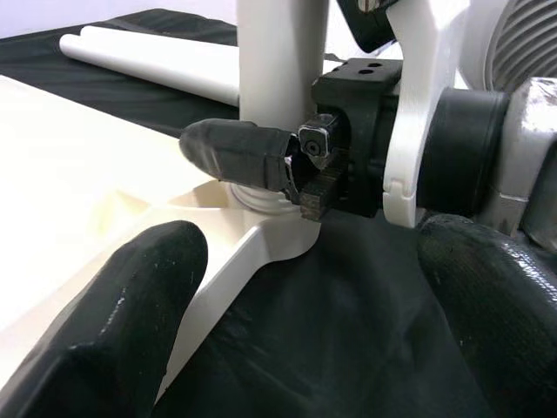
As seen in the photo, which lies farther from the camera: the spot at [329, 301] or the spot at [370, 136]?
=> the spot at [329, 301]
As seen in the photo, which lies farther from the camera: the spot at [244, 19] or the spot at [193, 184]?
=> the spot at [193, 184]
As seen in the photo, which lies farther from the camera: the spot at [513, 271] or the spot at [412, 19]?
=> the spot at [412, 19]
